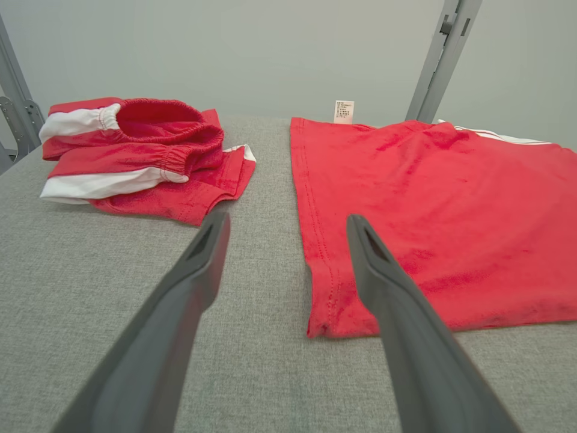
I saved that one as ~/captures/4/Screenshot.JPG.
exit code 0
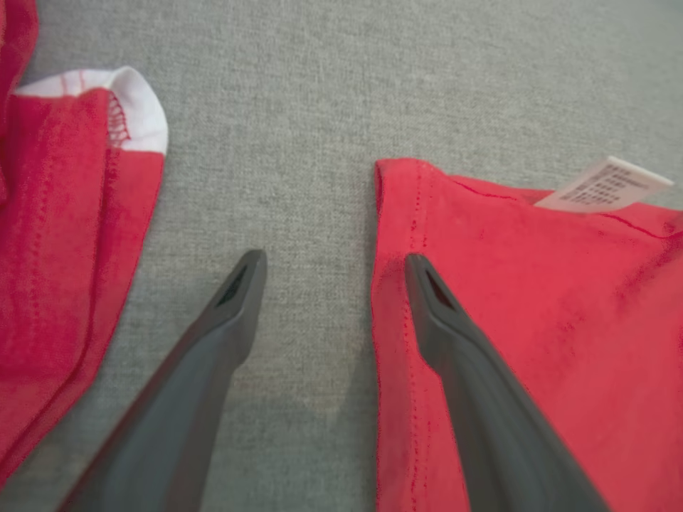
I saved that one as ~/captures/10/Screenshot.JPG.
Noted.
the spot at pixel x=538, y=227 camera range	13.9 cm
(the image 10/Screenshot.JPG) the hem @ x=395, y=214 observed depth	11.6 cm
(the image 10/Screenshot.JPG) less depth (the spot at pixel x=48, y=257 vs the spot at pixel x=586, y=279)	the spot at pixel x=48, y=257
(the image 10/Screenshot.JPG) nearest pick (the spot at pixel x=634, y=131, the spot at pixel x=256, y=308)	the spot at pixel x=256, y=308
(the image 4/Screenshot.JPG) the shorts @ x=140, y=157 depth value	22.1 cm
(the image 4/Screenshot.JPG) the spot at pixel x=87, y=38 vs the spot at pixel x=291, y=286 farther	the spot at pixel x=87, y=38
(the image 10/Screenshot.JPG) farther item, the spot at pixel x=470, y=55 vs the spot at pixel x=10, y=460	the spot at pixel x=470, y=55
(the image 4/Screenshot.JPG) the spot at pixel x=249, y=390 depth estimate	15.9 cm
